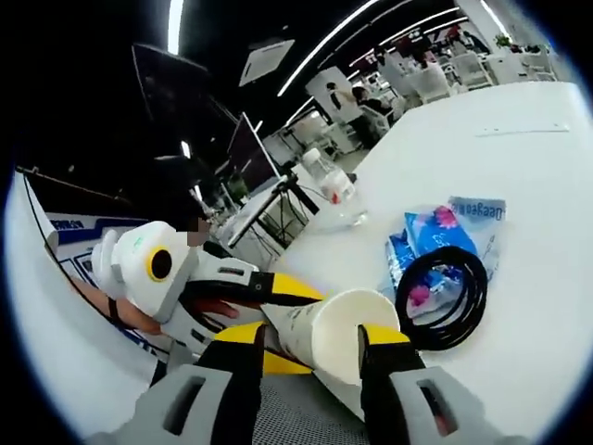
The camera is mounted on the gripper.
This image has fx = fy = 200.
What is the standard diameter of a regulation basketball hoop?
A regulation basketball hoop has an inside diameter of 18 inches, or approximately 46 centimetres.
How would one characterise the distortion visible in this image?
Strong fisheye distortion with dark corners
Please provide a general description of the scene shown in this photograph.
A wide-angle view shows gripper jaws with yellow parts around a white cup at a white table, with another gripper-like device to the left. Blue packaging with pink flowers, a coil of black cord and a clear bottle are also on the table. Behind it is an office with desks, chairs, people and bright strip lights on a dark ceiling.
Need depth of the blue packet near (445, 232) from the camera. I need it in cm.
20.7
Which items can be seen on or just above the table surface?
A white cup, blue floral packaging, a coil of black cord, a clear bottle and gripper devices with yellow parts can be seen.
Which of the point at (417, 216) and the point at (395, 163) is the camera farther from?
point at (395, 163)
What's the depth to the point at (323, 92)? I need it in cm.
386.4
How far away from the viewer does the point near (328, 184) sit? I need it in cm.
35.5
